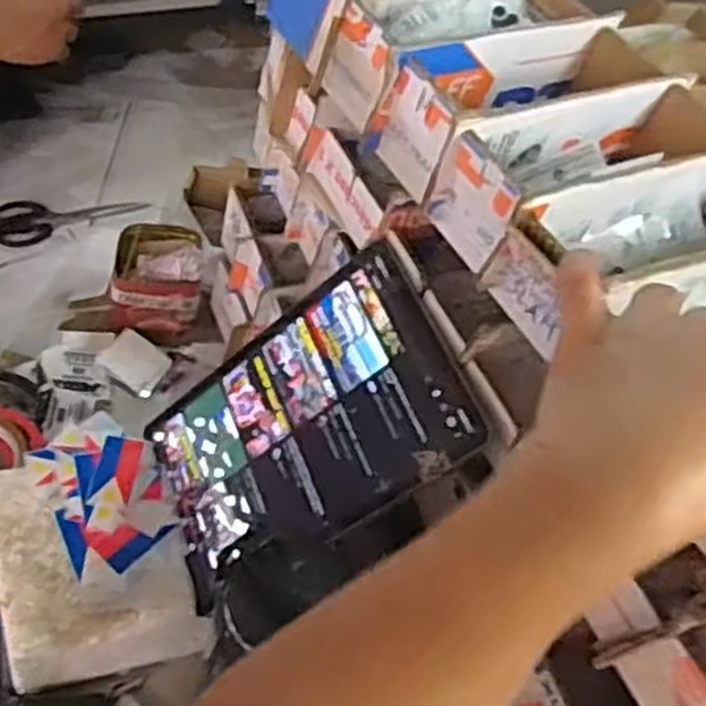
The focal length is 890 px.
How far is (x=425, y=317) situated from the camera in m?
0.587

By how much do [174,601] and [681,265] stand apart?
0.380 metres

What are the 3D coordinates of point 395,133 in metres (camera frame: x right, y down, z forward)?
(0.022, -0.141, 0.589)

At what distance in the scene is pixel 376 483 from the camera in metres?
0.570

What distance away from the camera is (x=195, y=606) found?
62.2cm

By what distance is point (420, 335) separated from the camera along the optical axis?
0.584 meters

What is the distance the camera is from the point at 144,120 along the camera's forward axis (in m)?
1.127

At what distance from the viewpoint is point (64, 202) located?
1030 mm

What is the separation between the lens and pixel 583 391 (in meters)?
0.385

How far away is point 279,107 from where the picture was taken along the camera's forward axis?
70.9cm

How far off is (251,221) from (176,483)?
288mm

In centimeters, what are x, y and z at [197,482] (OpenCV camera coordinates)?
(-12.1, 9.8, 66.3)

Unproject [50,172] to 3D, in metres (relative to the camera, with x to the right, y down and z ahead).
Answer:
(-0.384, -0.230, 1.067)

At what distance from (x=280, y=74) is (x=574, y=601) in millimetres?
500

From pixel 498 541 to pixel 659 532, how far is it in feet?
0.172

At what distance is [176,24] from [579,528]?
115.5 centimetres

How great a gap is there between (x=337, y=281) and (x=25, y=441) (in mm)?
319

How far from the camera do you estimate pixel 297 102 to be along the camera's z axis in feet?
2.266
